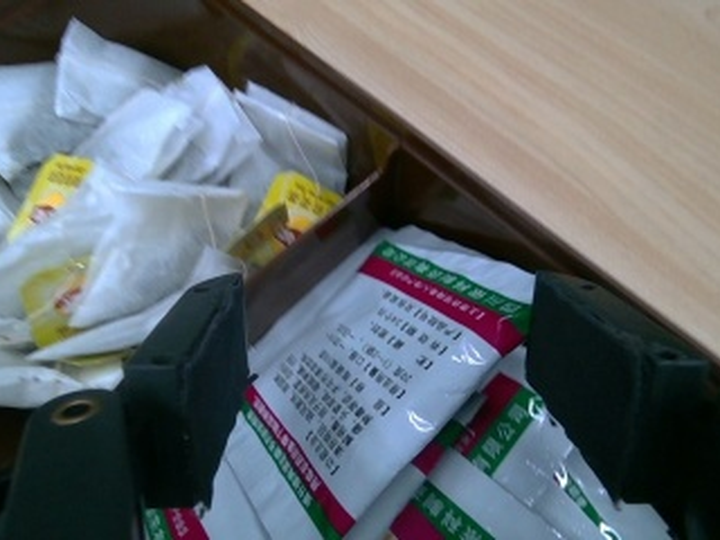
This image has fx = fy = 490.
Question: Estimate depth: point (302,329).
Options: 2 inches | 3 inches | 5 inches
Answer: 5 inches

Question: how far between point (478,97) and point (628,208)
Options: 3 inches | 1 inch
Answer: 3 inches

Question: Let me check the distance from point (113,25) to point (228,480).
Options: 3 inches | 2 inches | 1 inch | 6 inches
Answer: 6 inches

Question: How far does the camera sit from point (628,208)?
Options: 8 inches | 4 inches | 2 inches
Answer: 8 inches

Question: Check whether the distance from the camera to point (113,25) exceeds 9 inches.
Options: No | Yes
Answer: No

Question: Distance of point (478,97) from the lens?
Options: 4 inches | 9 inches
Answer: 9 inches

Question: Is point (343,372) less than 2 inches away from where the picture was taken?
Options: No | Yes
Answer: No

